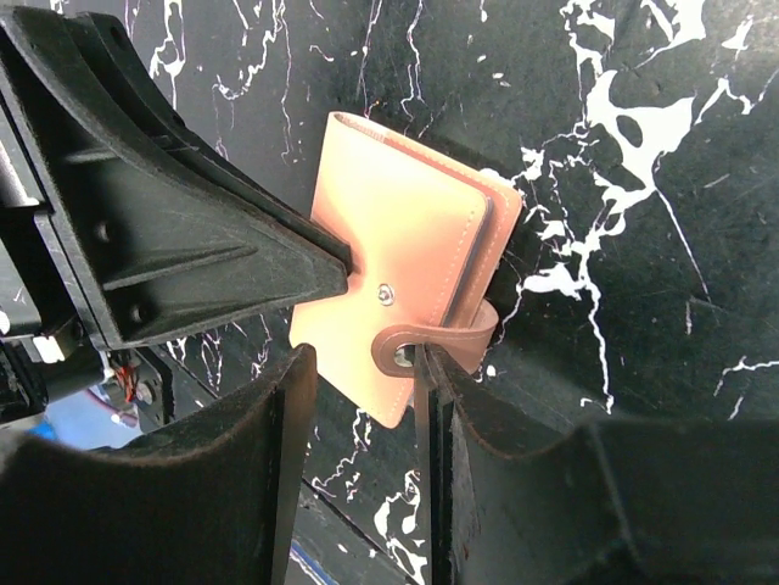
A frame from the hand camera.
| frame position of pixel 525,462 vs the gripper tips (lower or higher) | lower |
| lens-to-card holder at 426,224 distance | 15.7 centimetres |
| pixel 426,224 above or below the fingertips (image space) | above |
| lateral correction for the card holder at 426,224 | right |
